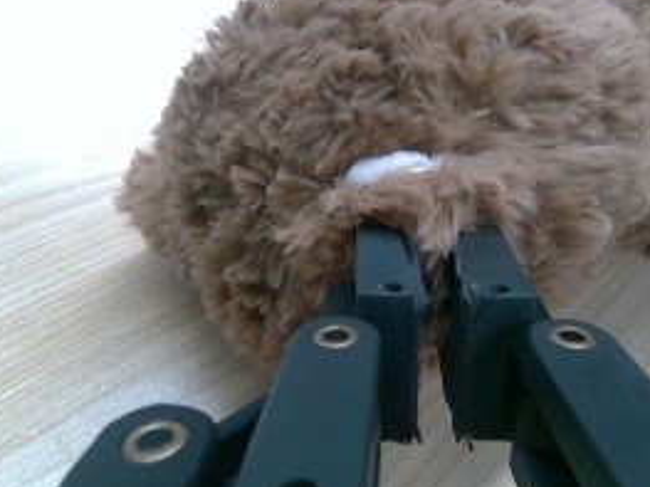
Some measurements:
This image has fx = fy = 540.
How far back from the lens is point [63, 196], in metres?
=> Around 0.213 metres.
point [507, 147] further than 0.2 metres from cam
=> no
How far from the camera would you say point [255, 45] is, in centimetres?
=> I'd estimate 12.1 centimetres.
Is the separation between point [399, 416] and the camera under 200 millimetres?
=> yes
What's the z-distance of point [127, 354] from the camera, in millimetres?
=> Around 176 millimetres.
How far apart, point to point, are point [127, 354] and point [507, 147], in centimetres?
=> roughly 13.2 centimetres
